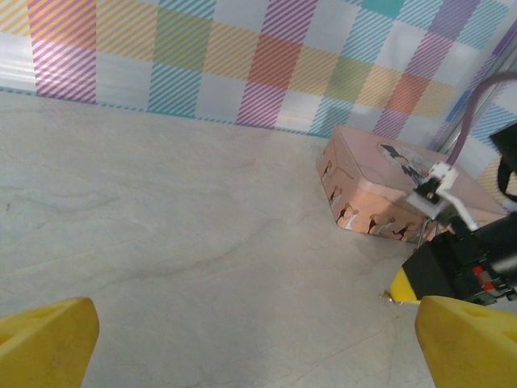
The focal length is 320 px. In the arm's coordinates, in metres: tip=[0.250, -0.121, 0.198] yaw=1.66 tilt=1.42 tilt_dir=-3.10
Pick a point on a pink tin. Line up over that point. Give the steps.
Pink tin: at (388, 182)
Going straight down, the gripper lands: below the picture
Error right in the picture ≈ 0.216 m
Error up in the picture ≈ 0.302 m
Picture right, in the arm's axes = (cos(yaw), sin(yaw)) = (cos(1.66), sin(1.66)) = (-0.089, 0.996)
Picture up, in the arm's axes = (-sin(yaw), cos(yaw)) = (-0.996, -0.089)
Move = error right × picture right + error up × picture up = 0.216 × (-0.089, 0.996) + 0.302 × (-0.996, -0.089) = (-0.320, 0.188) m
Goal = tip + move = (0.250, -0.121) + (-0.320, 0.188) = (-0.070, 0.067) m
Distance to move = √((-0.320)² + 0.188²) = 0.371 m
Already lined up (within 0.02 m)? 0.371 ≥ 0.02, so no
